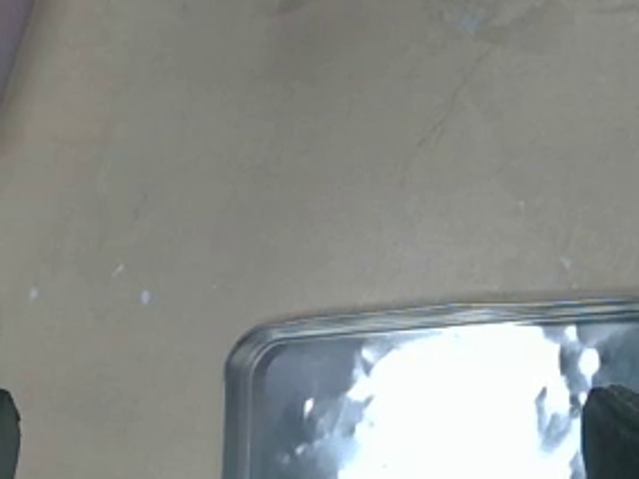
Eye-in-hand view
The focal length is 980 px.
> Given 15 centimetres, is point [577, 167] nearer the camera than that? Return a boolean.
False
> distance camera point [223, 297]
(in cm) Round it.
About 42 centimetres
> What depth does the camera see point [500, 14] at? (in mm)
About 382 millimetres
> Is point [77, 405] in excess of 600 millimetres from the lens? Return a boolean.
False
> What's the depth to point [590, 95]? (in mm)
About 358 millimetres
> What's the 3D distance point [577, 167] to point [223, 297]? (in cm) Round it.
About 16 centimetres
